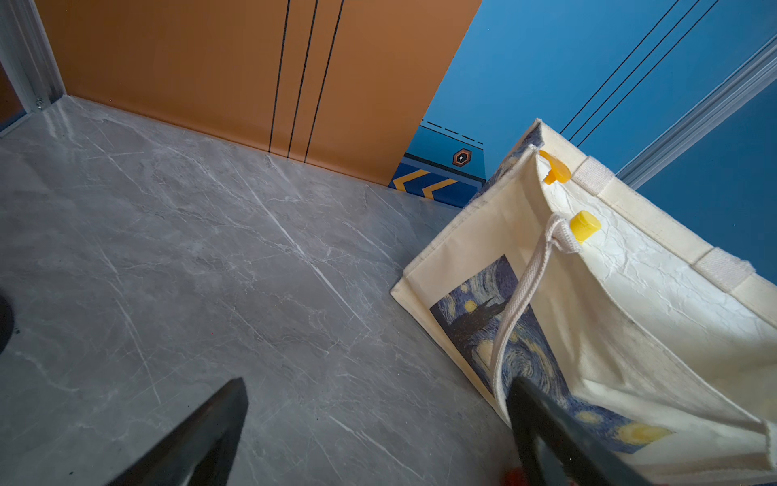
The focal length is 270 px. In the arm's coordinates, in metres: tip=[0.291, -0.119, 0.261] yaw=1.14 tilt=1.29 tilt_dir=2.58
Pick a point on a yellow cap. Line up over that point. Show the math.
Yellow cap: pixel (584, 225)
Going straight down, the gripper lands at: (270, 479)
Error right in the image ~ 0.266 m
Error up in the image ~ 0.205 m
Image right, in the arm's axes = (cos(yaw), sin(yaw)) = (cos(1.14), sin(1.14)) = (0.418, 0.909)
Image up, in the arm's axes = (-sin(yaw), cos(yaw)) = (-0.909, 0.418)
Move = error right * image right + error up * image up = 0.266 * (0.418, 0.909) + 0.205 * (-0.909, 0.418) = (-0.075, 0.327) m
Goal = tip + move = (0.291, -0.119) + (-0.075, 0.327) = (0.216, 0.208) m
Distance to move = sqrt((-0.075)**2 + 0.327**2) = 0.335 m
Already lined up (within 0.02 m)? 0.335 >= 0.02, so no
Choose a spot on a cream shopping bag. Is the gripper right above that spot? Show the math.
Cream shopping bag: pixel (665, 393)
Going straight down, the gripper lands at: (270, 479)
Error right in the image ~ 0.217 m
Error up in the image ~ 0.029 m
Image right, in the arm's axes = (cos(yaw), sin(yaw)) = (cos(1.14), sin(1.14)) = (0.418, 0.909)
Image up, in the arm's axes = (-sin(yaw), cos(yaw)) = (-0.909, 0.418)
Move = error right * image right + error up * image up = 0.217 * (0.418, 0.909) + 0.029 * (-0.909, 0.418) = (0.064, 0.209) m
Goal = tip + move = (0.291, -0.119) + (0.064, 0.209) = (0.355, 0.090) m
Distance to move = sqrt(0.064**2 + 0.209**2) = 0.219 m
Lined up (within 0.02 m)? 0.219 >= 0.02, so no
